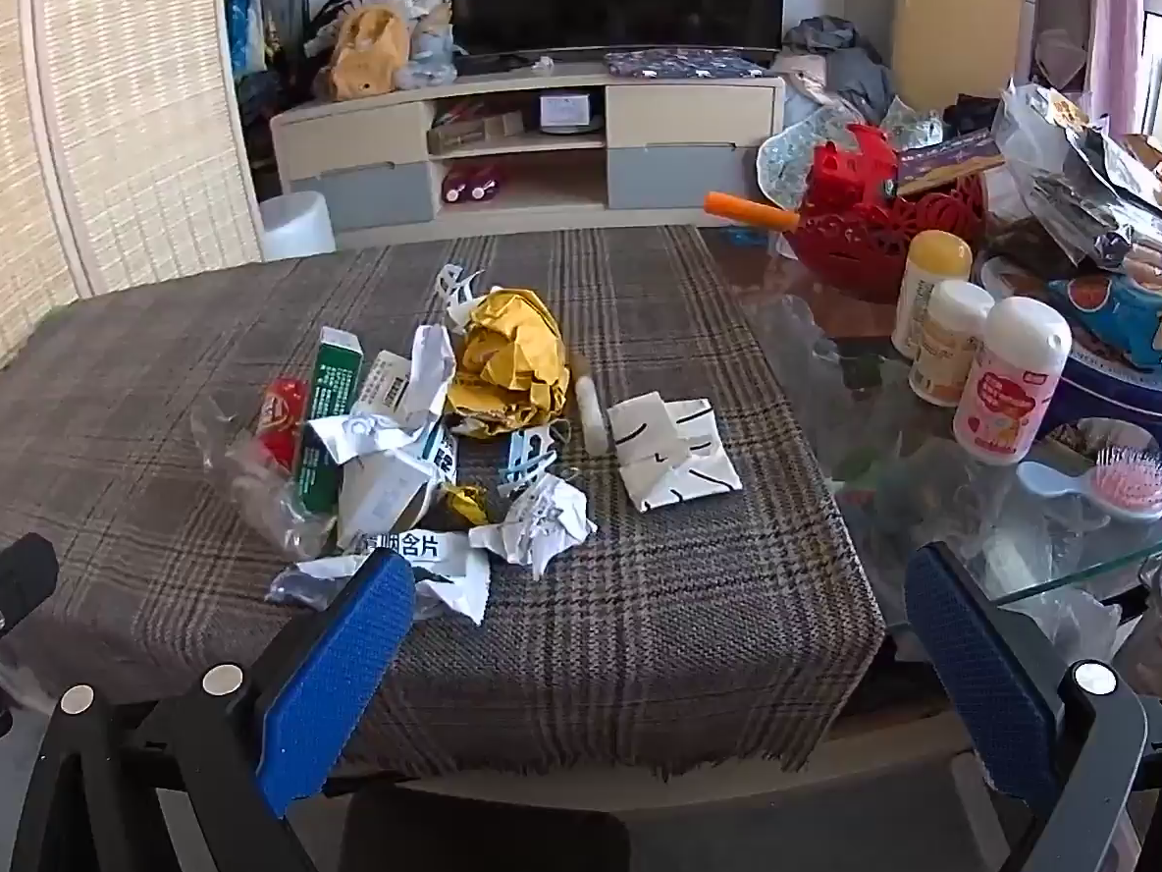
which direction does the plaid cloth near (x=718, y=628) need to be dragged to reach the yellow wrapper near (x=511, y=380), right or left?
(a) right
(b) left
b
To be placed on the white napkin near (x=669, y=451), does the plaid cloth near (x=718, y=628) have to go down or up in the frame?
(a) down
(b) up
b
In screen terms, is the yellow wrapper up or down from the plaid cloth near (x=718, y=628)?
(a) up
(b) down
a
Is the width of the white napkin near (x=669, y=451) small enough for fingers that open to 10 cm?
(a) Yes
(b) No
a
